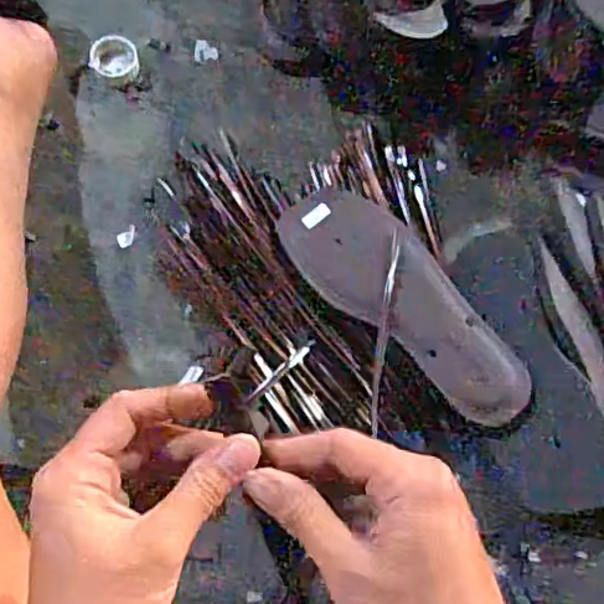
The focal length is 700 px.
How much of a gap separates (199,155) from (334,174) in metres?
0.12

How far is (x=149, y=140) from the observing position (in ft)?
2.15

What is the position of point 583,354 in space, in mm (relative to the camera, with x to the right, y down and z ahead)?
(228, 44, 571)

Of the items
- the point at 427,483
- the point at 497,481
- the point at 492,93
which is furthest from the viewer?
the point at 492,93

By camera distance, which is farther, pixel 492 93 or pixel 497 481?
pixel 492 93

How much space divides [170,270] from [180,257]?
1.5 centimetres

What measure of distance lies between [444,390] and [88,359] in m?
0.30

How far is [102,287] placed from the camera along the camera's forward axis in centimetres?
61.8

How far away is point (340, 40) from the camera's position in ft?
2.16

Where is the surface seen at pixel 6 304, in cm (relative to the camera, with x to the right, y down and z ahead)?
(-21.5, 0.3, 50.5)

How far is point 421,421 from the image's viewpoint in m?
0.57

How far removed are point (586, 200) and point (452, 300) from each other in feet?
0.50

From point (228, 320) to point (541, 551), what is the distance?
0.32m

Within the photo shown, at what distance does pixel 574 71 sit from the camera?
1.955 ft

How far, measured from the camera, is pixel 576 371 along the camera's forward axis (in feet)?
1.86

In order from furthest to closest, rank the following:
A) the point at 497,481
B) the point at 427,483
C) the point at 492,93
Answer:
the point at 492,93
the point at 497,481
the point at 427,483

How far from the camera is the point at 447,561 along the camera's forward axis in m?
0.28

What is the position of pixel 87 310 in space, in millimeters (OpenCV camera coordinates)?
(-188, 9, 610)

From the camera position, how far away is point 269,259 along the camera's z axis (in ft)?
2.01

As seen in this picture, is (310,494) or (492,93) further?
(492,93)

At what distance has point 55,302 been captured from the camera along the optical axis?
608 mm

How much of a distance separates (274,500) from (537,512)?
33.5cm
